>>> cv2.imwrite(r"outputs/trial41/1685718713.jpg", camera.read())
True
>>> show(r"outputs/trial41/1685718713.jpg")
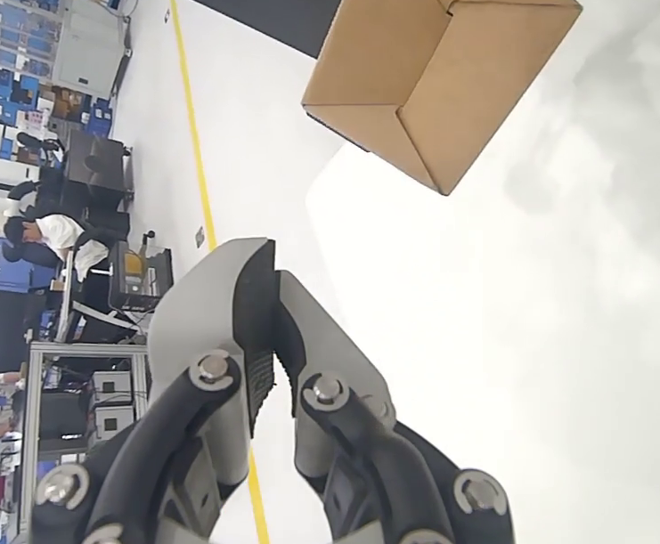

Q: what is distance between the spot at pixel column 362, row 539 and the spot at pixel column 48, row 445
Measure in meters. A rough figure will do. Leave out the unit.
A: 3.6
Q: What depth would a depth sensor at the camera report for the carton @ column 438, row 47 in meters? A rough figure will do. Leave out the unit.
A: 0.2
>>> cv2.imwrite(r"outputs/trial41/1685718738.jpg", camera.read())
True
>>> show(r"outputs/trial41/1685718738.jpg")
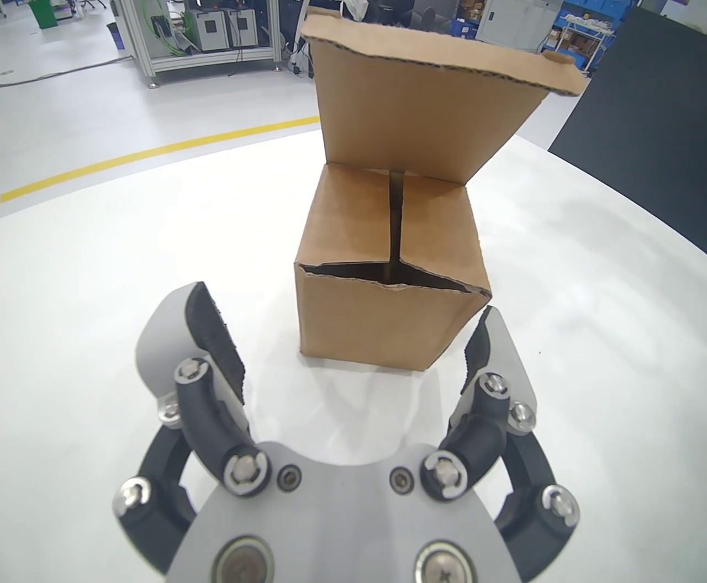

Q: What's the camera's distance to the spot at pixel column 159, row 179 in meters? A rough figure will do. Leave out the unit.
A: 0.3
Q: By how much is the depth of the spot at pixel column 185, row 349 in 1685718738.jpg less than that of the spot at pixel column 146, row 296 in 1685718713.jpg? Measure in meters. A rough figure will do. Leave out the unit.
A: 2.8
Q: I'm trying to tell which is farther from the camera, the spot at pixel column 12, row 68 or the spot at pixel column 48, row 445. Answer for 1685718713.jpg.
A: spot at pixel column 12, row 68
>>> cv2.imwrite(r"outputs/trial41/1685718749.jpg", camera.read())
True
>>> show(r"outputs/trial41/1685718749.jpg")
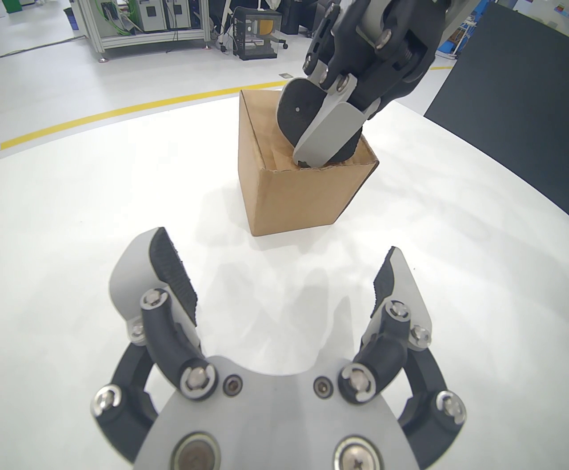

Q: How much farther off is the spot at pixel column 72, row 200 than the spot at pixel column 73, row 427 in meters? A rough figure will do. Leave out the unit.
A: 0.1
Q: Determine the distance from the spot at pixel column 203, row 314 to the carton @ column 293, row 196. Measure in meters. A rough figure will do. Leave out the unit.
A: 0.1
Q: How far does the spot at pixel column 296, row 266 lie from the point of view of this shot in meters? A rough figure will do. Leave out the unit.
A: 0.2
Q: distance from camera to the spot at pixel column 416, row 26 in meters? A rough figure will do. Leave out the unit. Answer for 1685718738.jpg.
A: 3.1
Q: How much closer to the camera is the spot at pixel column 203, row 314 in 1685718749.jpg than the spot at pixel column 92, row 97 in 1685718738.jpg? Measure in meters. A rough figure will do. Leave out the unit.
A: 1.7
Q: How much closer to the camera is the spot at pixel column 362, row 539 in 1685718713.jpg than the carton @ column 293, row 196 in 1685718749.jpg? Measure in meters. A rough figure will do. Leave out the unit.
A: 0.1
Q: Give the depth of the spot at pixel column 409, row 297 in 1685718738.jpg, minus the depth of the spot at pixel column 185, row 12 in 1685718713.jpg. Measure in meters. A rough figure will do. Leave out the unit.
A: -3.5
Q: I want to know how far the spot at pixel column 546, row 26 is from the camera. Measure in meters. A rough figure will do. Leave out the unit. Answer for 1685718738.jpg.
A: 4.0
